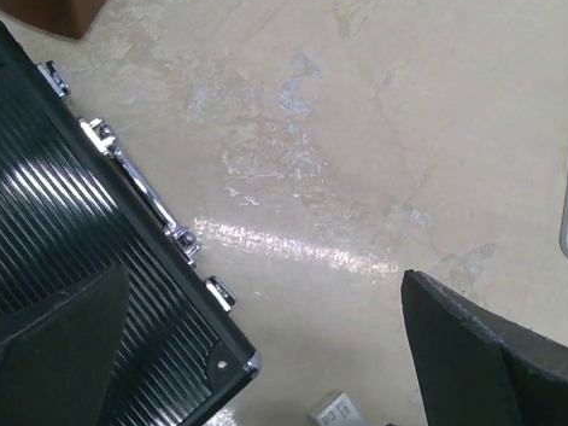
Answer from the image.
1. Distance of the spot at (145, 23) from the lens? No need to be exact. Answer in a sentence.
The z-distance from the camera to the spot at (145, 23) is 38 centimeters.
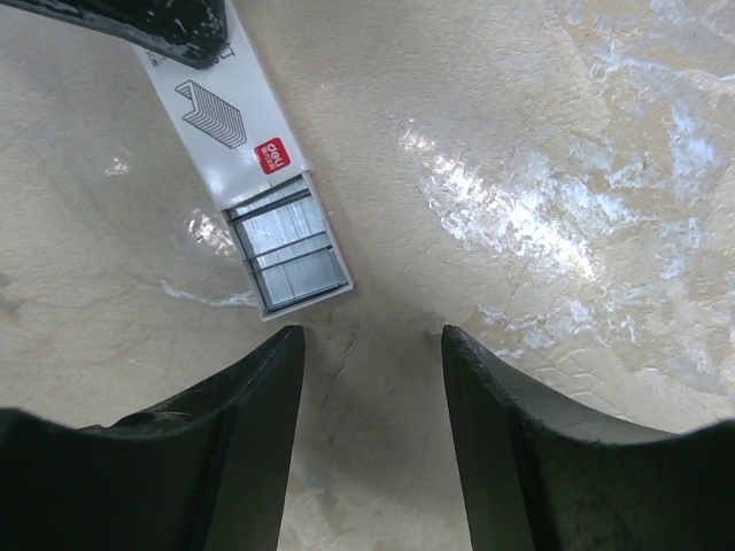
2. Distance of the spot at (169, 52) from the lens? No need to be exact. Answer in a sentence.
The z-distance from the camera to the spot at (169, 52) is 11 centimeters.
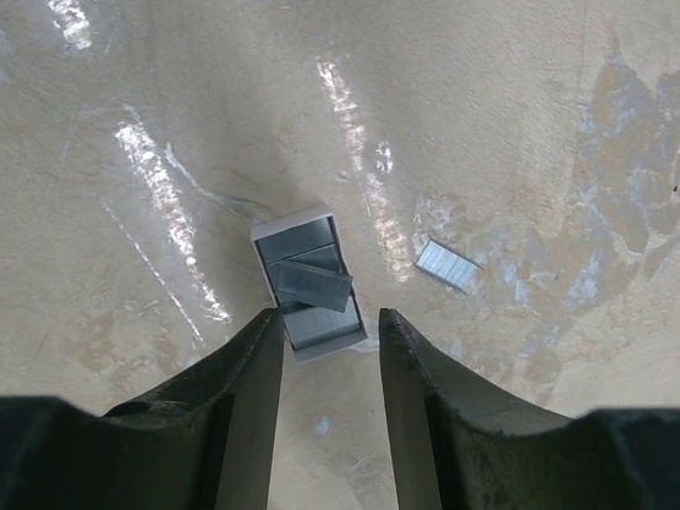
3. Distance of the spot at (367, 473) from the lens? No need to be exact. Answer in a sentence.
The z-distance from the camera to the spot at (367, 473) is 22 centimeters.
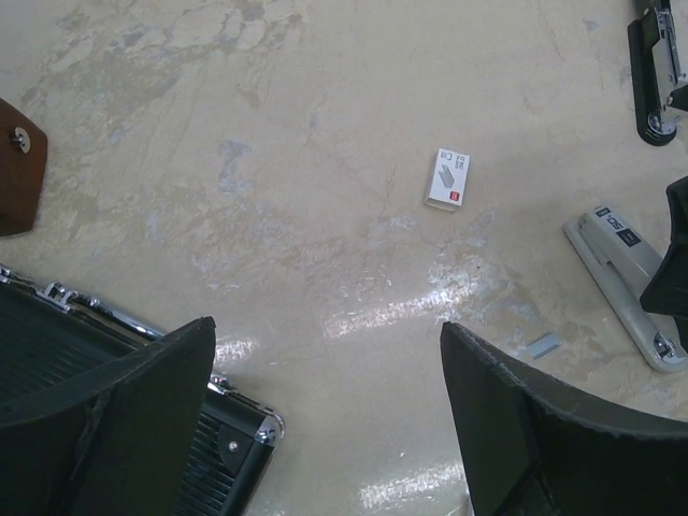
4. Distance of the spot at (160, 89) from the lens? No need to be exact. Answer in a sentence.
The z-distance from the camera to the spot at (160, 89) is 41 centimeters.
